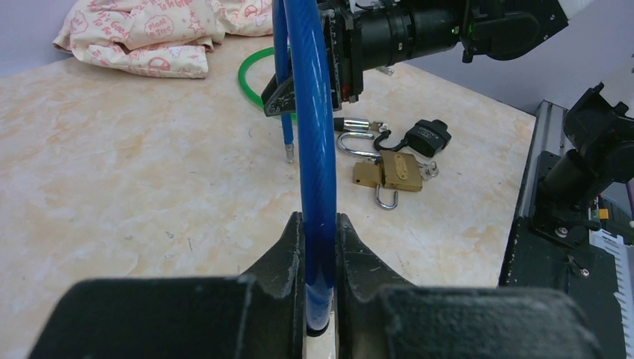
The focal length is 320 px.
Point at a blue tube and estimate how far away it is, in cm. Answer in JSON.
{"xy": [313, 102], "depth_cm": 10.2}
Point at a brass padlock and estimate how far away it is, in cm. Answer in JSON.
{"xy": [397, 164], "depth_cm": 43.5}
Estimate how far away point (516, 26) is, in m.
0.277
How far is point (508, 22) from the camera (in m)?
0.276
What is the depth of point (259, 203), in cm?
37.4
